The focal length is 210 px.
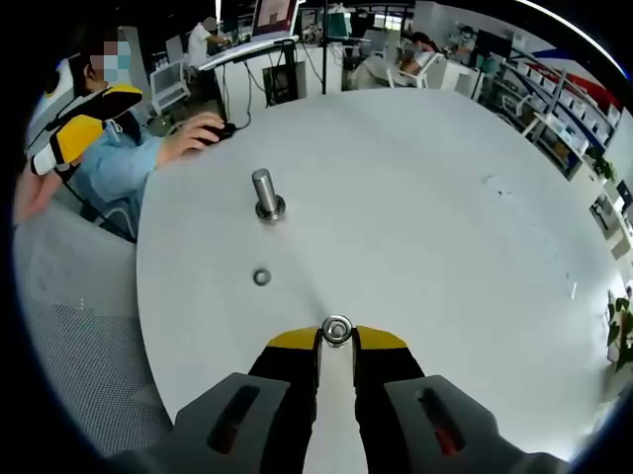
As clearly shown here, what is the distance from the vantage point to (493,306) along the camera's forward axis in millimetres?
184

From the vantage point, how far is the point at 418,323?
0.596 feet

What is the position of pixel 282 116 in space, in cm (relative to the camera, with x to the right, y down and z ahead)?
(-11.1, -27.2, 41.2)

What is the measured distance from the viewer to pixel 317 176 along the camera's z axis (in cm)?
29.2

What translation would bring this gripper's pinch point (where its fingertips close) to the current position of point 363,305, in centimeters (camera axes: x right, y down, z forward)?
(2.0, 1.3, 6.6)

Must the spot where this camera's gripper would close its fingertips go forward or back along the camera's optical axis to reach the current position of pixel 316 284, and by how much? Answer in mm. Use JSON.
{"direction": "forward", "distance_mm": 77}

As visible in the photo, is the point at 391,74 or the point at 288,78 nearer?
the point at 288,78

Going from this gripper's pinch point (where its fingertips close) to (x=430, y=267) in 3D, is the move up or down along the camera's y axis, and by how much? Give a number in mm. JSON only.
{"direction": "up", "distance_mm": 20}

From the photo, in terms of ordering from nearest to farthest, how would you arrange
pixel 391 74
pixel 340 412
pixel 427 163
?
pixel 340 412 < pixel 427 163 < pixel 391 74

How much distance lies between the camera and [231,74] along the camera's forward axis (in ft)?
4.041

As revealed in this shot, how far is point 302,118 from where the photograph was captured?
0.403 meters

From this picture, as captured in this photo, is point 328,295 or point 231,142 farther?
point 231,142

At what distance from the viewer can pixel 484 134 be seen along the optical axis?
43.1cm

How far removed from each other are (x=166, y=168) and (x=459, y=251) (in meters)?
0.544

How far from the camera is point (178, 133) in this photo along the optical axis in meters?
0.312

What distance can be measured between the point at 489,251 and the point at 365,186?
7.78 inches

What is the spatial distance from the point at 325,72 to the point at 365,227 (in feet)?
6.533

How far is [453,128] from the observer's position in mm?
417

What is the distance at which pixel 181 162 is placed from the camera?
13.07 inches

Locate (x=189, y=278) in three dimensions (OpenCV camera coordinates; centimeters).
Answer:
(-16.7, 5.2, 20.3)

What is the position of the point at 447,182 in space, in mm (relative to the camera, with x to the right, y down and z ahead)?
(188, -86, 295)

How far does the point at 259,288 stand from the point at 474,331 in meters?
0.236

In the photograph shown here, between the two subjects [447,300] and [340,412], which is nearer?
[340,412]

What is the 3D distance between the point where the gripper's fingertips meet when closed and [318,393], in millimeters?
90

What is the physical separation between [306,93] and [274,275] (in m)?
2.138

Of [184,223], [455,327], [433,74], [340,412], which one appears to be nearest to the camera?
[340,412]

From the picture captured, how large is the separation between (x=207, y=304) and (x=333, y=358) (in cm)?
14.2
